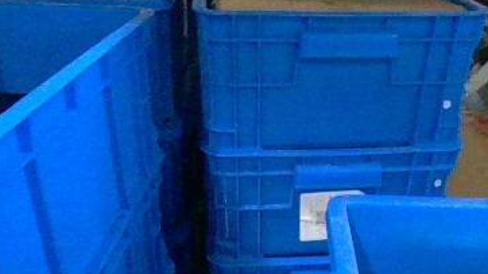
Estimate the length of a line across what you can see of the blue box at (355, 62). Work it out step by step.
Physical size ~ 30.0 cm
Opposite edges: (200, 56), (469, 68)
Apparent size = sqrt((469 - 200)**2 + (68 - 56)**2) = 269 px
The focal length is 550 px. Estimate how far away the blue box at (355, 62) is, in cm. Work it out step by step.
Distance from the camera = focal length * physical size / apparent size = 550 * 30.0 / 269 = 61.3 cm
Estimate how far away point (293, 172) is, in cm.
64.0
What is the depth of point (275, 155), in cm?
62.8
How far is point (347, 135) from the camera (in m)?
0.635
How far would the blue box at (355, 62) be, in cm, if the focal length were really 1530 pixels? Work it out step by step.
Distance from the camera = focal length * physical size / apparent size = 1530 * 30.0 / 269 = 170.6 cm
